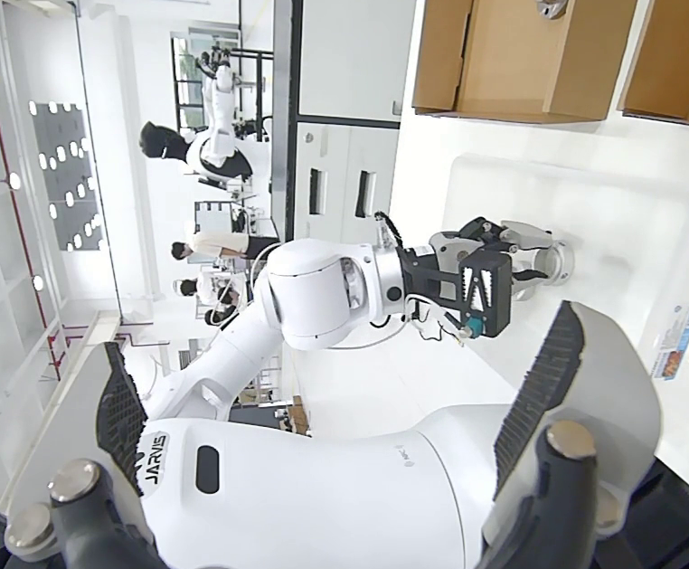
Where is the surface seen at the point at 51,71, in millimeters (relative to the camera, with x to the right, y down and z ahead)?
(-3447, -2493, 5138)

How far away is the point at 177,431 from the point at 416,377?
78.99 inches

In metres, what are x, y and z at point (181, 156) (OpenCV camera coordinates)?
(-0.826, -0.623, 2.185)

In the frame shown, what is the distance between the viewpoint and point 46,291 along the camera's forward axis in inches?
224.56

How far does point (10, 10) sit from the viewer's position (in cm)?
493.9

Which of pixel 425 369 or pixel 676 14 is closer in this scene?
pixel 676 14

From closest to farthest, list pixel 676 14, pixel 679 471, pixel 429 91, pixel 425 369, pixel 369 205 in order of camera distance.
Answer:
pixel 676 14, pixel 679 471, pixel 429 91, pixel 369 205, pixel 425 369

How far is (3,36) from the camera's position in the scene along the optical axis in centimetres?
484.9

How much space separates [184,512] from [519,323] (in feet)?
1.40

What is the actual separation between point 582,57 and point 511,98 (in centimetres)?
16.7

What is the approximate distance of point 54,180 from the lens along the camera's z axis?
540.9 cm

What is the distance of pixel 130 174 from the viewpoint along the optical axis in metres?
5.56

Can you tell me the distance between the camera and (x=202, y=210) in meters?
5.39

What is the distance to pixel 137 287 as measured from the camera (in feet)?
19.70

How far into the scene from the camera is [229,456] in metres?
0.46

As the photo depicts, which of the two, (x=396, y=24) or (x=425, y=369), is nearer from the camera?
(x=396, y=24)

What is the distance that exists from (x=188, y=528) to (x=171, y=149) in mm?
2086

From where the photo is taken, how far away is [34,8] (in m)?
4.96

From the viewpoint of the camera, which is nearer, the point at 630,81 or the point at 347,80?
the point at 630,81

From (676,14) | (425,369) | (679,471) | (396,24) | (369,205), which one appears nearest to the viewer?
(676,14)

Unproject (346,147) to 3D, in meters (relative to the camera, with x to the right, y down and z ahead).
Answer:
(-0.008, -0.342, 1.124)

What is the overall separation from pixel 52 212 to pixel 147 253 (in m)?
1.22

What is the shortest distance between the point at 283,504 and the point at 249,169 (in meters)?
2.03
